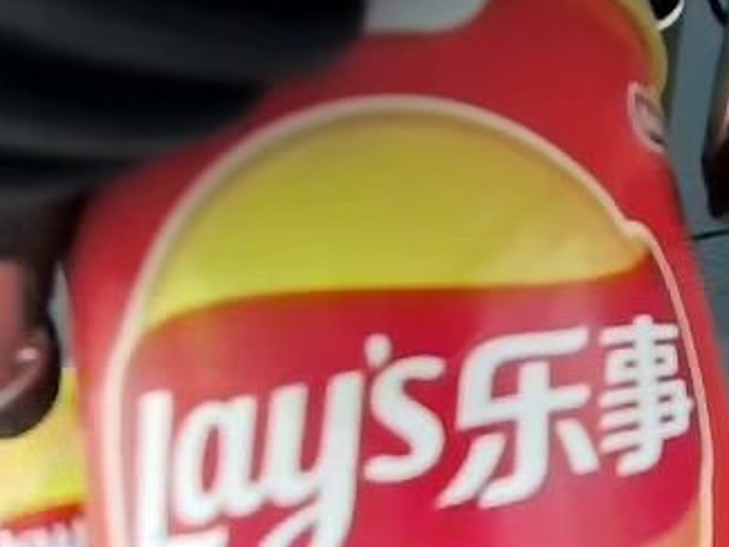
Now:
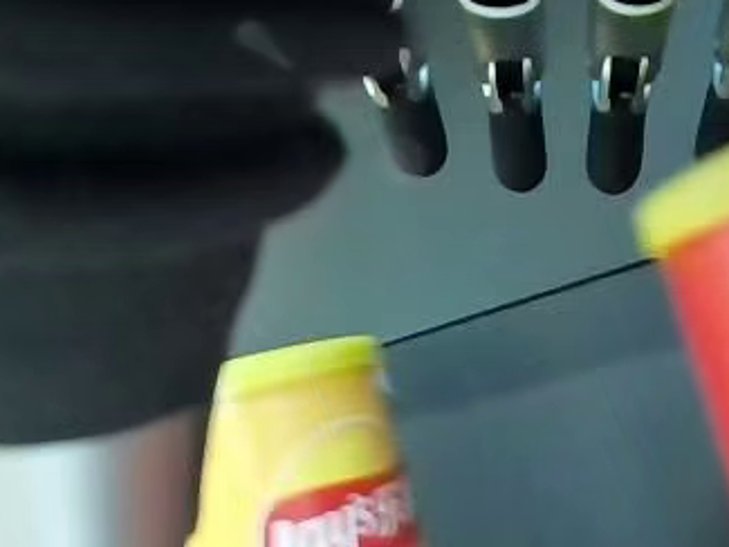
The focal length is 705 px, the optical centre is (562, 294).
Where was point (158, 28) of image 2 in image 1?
on the gripper
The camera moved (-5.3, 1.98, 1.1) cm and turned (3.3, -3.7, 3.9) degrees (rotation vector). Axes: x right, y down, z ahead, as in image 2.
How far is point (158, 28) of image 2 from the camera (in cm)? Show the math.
Same point in image 1: it moves with the camera, so can't triangulate
Estimated depth ≈ 5.0 cm
